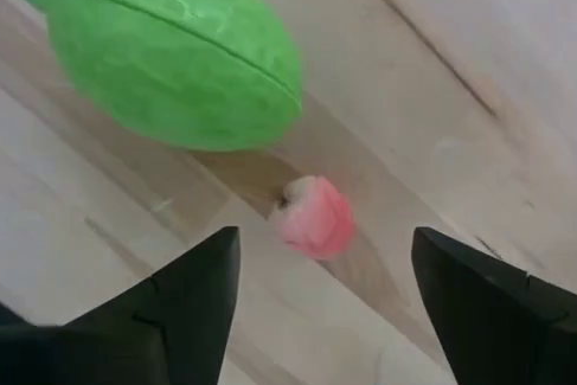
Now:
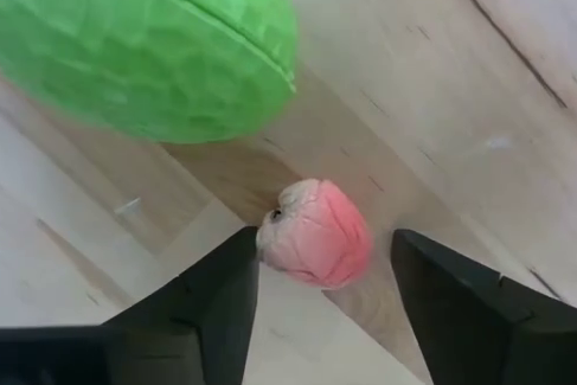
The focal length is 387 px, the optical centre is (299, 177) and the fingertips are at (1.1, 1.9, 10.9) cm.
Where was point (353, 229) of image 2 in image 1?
[341, 211]
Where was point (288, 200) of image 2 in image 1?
[292, 192]
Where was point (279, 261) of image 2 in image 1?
[288, 234]
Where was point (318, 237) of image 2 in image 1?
[315, 218]
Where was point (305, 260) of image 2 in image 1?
[306, 235]
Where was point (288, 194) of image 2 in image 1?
[291, 188]
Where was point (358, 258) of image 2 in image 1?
[346, 234]
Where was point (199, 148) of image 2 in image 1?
[222, 155]
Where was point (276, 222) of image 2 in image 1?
[284, 208]
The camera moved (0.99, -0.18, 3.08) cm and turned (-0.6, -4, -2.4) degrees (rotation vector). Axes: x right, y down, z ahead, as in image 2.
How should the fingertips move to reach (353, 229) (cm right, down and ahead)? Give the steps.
Match in image 1: (341, 211)
Lens distortion: small
With the camera's turn undone = (341, 211) rotated by (0.6, 4, 2.4) degrees = (367, 210)
Shift in y = 210 - 229 = -19 px
Pixels from centre = 210 - 177 = 33 px
Depth = (focal length * move down - pixels from centre * move ahead) / shift = (387 * (-0.18) - 33 * 3.08) / (-19) = (-69.66 - 101.64) / (-19) = -171.3 / (-19) = 9.0 cm
Right of the camera = (x - centre x) * depth / focal length = (353 - 299) * 9.0 / 387 = 1.3 cm
Down from the camera = (y - centre y) * depth / focal length = (229 - 177) * 9.0 / 387 = 1.2 cm
Offset = (right, down, depth) - fingertips = (1.3, 1.2, 9.0) - (1.1, 1.9, 10.9) = (0.2, -0.7, -1.9) cm
Is that point where the fingertips would close? maybe
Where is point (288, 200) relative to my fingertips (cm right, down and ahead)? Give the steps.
Match in image 1: (292, 192)
Lens distortion: small
With the camera's turn undone = (292, 192) rotated by (0.6, 4, 2.4) degrees = (318, 188)
Shift in x = 318 - 288 = 30 px
Pixels from centre = 318 - 299 = 19 px
Depth = (focal length * move right - pixels from centre * move ahead) / shift = (387 * 0.99 - 19 * 3.08) / 30 = (383.13 - 58.52) / 30 = 324.61 / 30 = 10.8 cm
Right of the camera = (x - centre x) * depth / focal length = (288 - 299) * 10.8 / 387 = -0.3 cm
Down from the camera = (y - centre y) * depth / focal length = (200 - 177) * 10.8 / 387 = 0.6 cm
Offset = (right, down, depth) - fingertips = (-0.3, 0.6, 10.8) - (1.1, 1.9, 10.9) = (-1.4, -1.3, -0.1) cm
Is that point where the fingertips would close? maybe
